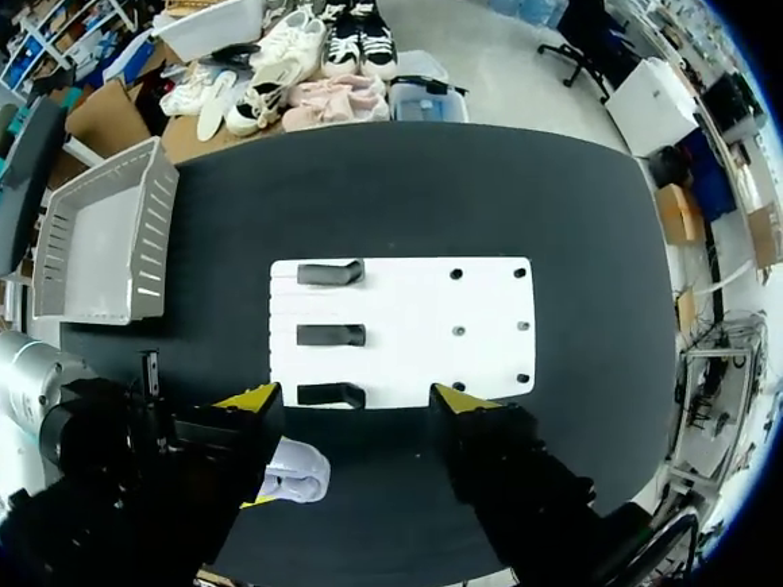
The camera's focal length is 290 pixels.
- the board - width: 0.161 m.
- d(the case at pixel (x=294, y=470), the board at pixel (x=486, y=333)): 0.241 m.
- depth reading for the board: 0.284 m.
